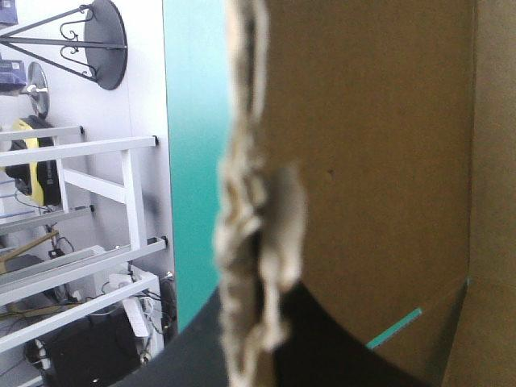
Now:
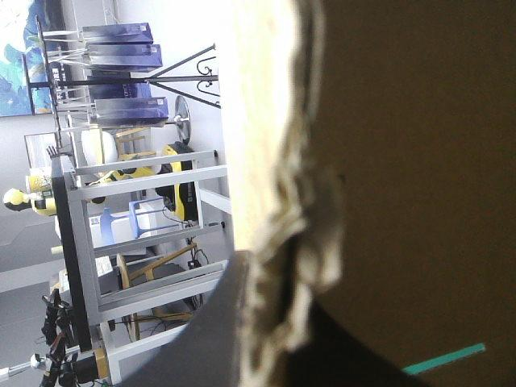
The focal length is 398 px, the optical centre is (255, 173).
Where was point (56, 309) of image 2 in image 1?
out of view
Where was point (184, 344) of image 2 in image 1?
on the gripper
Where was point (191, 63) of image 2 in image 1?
[53, 24]
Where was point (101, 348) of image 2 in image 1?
out of view
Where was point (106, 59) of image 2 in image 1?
out of view
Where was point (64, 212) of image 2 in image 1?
out of view
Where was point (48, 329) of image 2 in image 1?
out of view
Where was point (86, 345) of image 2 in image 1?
out of view
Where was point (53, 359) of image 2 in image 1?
out of view
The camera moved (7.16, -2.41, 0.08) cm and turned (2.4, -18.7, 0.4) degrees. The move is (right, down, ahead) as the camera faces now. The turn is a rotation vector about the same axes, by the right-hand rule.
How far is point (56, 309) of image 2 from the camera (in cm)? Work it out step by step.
Match in image 1: out of view, so can't triangulate
Depth: about 283.8 cm
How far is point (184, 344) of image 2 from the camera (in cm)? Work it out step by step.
Match in image 1: it moves with the camera, so can't triangulate
Depth: about 7.1 cm
